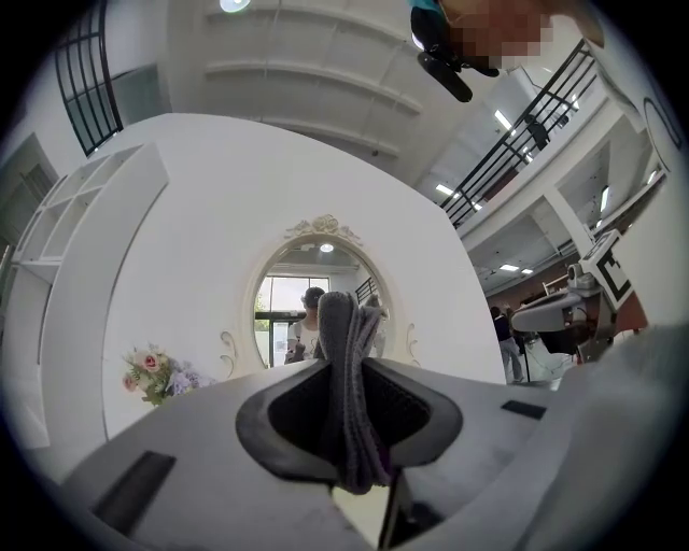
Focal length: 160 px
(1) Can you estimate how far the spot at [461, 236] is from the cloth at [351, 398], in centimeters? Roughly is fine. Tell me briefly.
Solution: It comes to 367 centimetres.
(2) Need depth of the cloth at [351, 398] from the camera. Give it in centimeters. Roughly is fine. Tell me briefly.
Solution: Roughly 9 centimetres from the viewpoint.
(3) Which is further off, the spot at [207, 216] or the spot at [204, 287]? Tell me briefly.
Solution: The spot at [207, 216] lies farther out.
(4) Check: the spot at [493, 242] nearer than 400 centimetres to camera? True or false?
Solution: true
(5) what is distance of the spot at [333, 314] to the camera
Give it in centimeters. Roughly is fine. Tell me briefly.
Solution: It's roughly 12 centimetres from the lens.
